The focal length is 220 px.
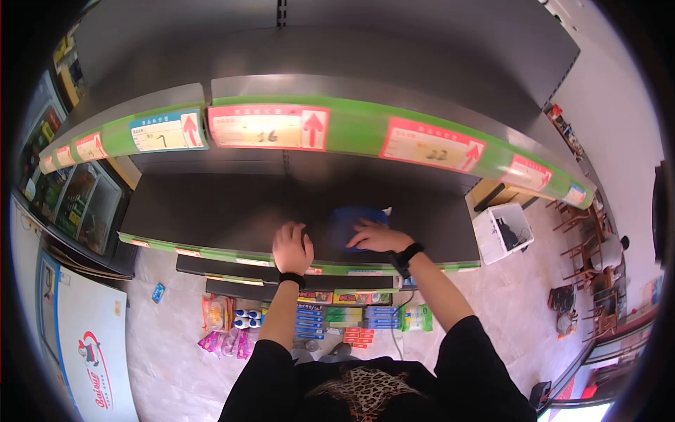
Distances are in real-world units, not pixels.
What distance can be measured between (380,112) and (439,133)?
50mm

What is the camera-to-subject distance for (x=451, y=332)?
30.6 cm

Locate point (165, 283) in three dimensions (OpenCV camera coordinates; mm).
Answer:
(-1302, 503, 1142)

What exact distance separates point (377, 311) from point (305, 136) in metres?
1.235

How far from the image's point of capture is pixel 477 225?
1589mm

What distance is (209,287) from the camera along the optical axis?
1.106 meters

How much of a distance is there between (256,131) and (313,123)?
42 millimetres

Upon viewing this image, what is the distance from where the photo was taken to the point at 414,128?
5.60 inches

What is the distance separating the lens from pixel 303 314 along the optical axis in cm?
122.1

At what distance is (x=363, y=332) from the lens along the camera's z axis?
1193 millimetres

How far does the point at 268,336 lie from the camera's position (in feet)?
0.948

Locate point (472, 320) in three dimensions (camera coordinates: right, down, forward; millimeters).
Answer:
(231, 187, 297)

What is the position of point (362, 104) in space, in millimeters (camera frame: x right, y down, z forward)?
(14, -73, 129)

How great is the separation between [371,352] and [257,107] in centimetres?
142.6

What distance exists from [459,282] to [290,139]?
69.41 inches

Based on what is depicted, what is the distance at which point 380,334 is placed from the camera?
4.078ft

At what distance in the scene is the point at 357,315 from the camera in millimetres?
1232
